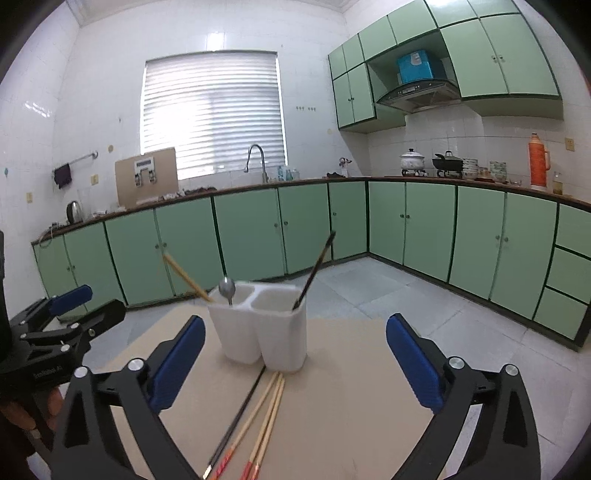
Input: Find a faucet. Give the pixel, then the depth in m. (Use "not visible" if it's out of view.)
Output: (264,174), 2.00 meters
